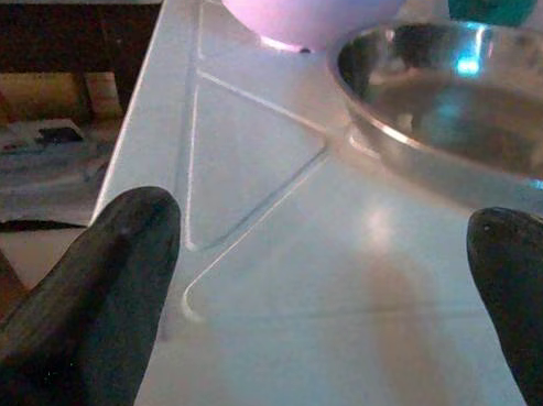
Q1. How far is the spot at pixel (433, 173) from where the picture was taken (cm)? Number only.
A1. 15.1

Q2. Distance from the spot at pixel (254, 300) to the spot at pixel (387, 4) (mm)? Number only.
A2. 192

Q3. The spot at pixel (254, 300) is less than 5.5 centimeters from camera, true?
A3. no

